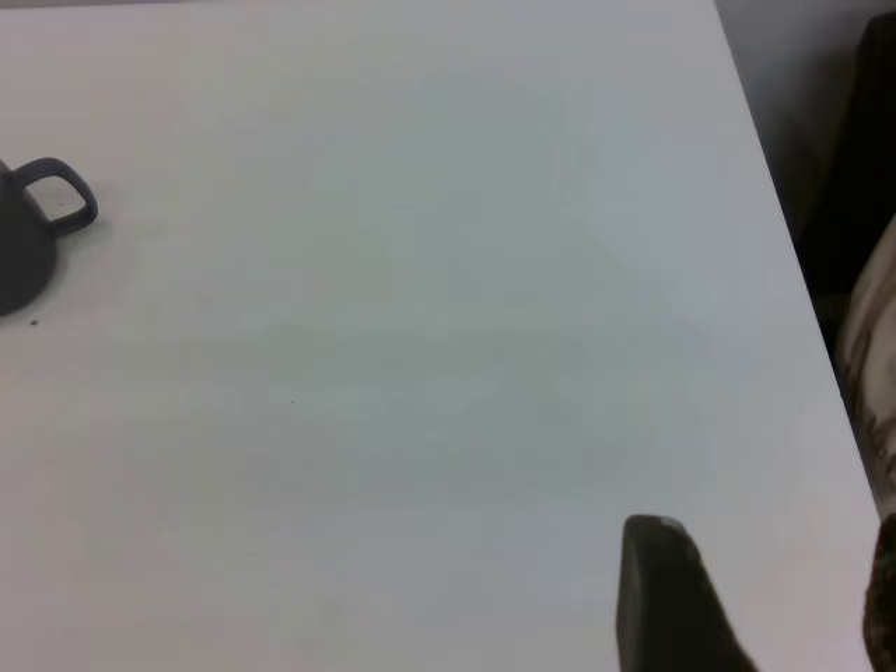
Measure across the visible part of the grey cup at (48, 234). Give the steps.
Actual span ≈ 8.3 cm
Edges: (48, 158), (48, 284)
Apparent span = 284 − 158 = 126 px
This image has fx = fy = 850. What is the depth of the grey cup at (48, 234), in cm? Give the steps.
Distance from the camera = focal length × actual span / apparent span = 850 × 8.3 / 126 = 56.0 cm
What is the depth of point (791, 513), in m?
0.48
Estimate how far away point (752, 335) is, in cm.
54.3
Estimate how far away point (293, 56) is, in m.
0.69
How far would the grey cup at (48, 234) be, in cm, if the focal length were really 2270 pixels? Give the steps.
Distance from the camera = focal length × actual span / apparent span = 2270 × 8.3 / 126 = 149.5 cm
